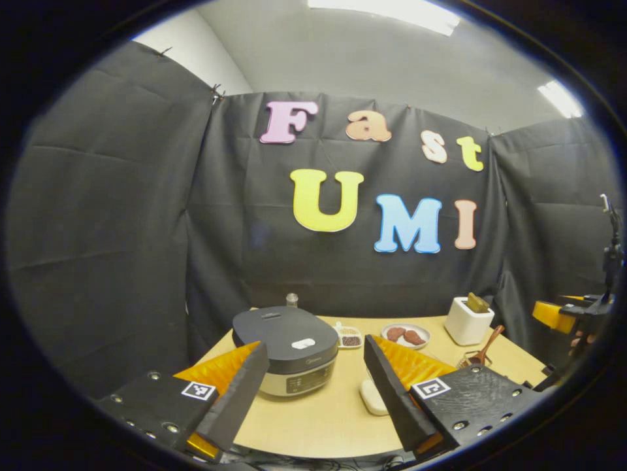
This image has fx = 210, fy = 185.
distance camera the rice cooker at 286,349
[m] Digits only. 0.379
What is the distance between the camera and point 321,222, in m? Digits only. 0.984
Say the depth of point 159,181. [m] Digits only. 0.731
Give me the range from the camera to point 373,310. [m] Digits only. 0.998
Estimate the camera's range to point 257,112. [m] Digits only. 0.965
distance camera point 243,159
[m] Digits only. 0.978
